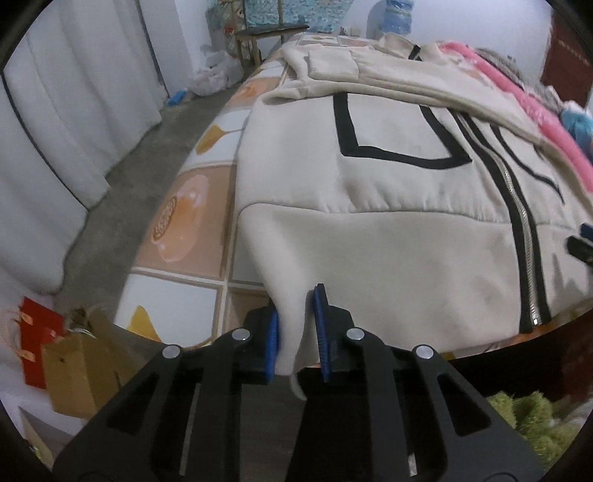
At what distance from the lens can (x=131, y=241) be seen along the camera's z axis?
0.731 metres

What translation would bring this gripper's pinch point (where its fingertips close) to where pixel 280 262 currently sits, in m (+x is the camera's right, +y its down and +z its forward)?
(-0.009, -0.021, -0.015)

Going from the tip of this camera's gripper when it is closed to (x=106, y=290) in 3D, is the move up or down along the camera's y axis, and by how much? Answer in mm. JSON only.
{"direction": "down", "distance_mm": 174}

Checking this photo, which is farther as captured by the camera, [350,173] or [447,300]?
[350,173]

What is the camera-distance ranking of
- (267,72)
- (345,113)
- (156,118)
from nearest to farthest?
(345,113)
(267,72)
(156,118)

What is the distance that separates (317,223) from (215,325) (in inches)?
3.33

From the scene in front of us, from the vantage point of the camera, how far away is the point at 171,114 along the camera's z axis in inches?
47.89

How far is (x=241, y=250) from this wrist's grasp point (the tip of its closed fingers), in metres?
0.045

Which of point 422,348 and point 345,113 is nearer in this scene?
point 422,348

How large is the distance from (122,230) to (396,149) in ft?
3.347

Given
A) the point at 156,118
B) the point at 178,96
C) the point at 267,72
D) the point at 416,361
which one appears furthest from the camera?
the point at 178,96

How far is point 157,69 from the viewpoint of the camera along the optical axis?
3.808ft

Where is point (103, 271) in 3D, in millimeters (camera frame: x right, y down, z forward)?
(-792, 144, 666)

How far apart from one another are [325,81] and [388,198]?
18.7 cm

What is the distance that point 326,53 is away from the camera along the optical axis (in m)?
0.271

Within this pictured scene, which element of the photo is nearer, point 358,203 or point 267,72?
point 358,203

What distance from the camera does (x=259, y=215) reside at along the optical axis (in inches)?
4.89

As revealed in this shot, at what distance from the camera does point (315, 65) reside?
0.245m

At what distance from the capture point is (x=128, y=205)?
826 mm

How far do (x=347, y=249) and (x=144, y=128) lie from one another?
60.54 inches

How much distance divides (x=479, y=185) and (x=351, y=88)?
0.584ft

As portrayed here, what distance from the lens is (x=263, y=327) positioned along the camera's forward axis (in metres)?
0.086

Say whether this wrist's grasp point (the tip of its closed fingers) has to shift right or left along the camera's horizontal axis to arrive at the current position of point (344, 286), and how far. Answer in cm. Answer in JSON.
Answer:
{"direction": "right", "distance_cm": 2.5}

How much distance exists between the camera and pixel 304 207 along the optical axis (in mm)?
132

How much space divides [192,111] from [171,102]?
0.337 meters

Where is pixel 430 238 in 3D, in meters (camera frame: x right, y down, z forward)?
(0.080, 0.002, 0.121)

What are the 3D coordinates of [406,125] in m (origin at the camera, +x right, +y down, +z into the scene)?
(0.107, -0.109, 0.189)
